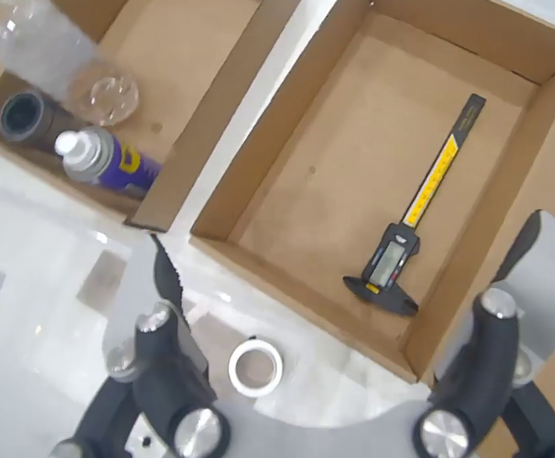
(1) Range to point (x=518, y=58) (millimetres)?
Solution: 273
(2) Which is further off, point (x=34, y=282) or point (x=539, y=166)?
Solution: point (x=34, y=282)
(3) Pick the nearer of point (x=298, y=81) and point (x=505, y=187).
Solution: point (x=505, y=187)
(4) If you measured straight from point (x=518, y=58) to point (x=34, y=282) with a ruler, what would you get (millimetres)?
Solution: 537
(5) Quick one: depth of point (x=482, y=348) (millimetres)?
Solution: 67
(6) Next, the distance between point (x=298, y=81) and point (x=539, y=166). Give it in millimetres.
Solution: 217
(7) How far away from the viewer does point (x=18, y=232) sit (millimetres)?
Solution: 319
(8) Measure how far point (x=505, y=187) and point (x=482, y=348) are from each other. Give it in millimetres.
Solution: 241
